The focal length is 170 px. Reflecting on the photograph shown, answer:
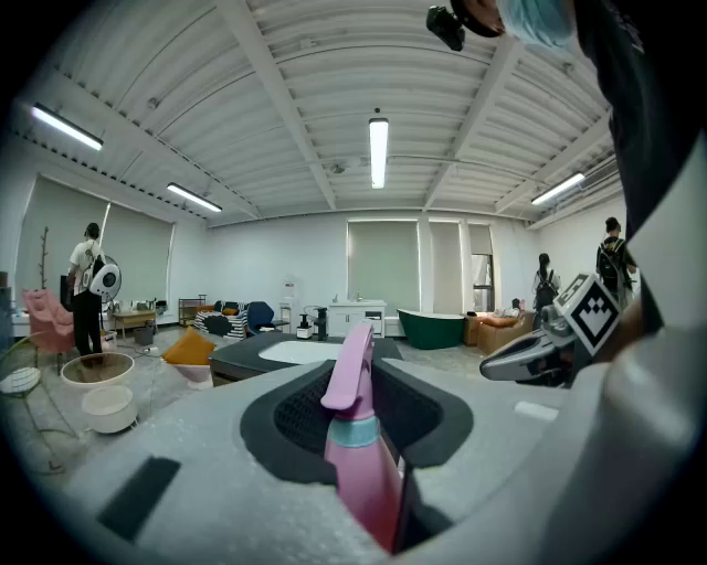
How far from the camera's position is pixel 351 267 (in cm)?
358.7

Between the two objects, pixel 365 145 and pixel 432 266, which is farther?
pixel 432 266

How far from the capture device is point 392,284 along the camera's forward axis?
11.481ft

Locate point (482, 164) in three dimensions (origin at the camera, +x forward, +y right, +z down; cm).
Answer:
(169.9, 176.7, -158.0)

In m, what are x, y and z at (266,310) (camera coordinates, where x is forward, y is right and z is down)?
(2.463, -1.397, 0.510)

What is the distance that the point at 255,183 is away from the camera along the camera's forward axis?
2.592m

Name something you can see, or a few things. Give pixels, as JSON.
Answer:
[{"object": "bottle", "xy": [366, 462]}]

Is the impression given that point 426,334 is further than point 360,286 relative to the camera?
No

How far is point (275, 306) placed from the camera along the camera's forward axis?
11.775 feet

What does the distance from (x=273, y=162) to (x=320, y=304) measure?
9.093 ft

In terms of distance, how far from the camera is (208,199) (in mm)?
2756

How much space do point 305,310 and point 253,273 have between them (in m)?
1.635

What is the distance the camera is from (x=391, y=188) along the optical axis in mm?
2928

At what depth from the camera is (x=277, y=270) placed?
364.9 cm

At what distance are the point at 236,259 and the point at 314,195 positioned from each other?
257.3cm

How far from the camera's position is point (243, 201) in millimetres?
3028

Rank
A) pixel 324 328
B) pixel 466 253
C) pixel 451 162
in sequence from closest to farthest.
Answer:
pixel 324 328 < pixel 451 162 < pixel 466 253

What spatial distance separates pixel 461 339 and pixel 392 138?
3493mm
